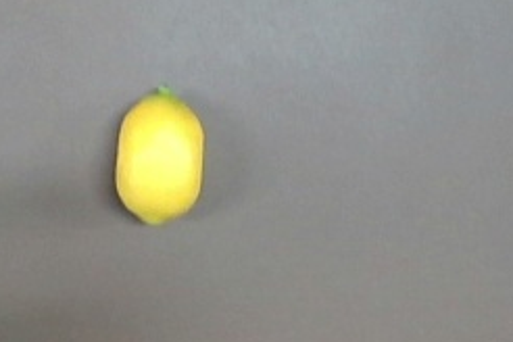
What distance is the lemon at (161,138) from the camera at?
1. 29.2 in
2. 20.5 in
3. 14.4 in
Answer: 2
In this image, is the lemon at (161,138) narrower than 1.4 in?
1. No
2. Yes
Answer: 1
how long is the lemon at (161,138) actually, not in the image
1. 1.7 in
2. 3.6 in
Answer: 2
